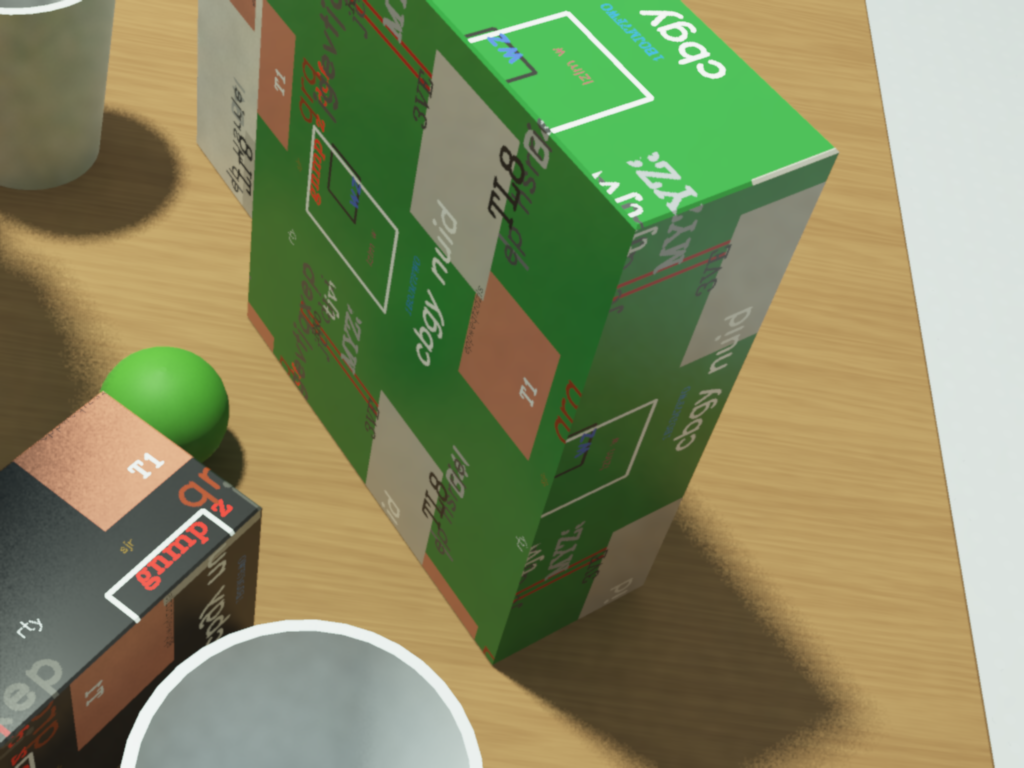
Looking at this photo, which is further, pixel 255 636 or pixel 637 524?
pixel 637 524

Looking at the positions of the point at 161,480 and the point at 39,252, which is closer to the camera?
the point at 161,480

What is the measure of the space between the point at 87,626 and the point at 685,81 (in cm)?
20.4

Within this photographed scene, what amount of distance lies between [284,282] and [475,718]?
16.1 cm

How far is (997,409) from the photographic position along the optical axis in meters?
1.514

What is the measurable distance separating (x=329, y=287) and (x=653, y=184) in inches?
6.65

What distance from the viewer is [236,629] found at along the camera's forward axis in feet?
1.470

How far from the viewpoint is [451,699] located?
0.364 m

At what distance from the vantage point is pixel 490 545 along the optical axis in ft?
1.443

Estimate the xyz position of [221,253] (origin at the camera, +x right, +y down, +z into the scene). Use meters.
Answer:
(-0.112, -0.050, 0.564)

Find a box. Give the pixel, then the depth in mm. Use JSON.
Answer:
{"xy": [520, 272], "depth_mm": 368}

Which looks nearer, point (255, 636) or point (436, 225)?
point (255, 636)

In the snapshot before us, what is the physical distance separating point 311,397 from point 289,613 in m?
0.085

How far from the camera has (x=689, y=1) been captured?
2.370 feet

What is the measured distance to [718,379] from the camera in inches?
16.06

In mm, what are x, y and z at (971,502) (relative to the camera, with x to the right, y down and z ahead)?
(447, 115, 1429)

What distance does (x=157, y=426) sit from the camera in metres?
0.465

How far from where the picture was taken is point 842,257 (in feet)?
2.045
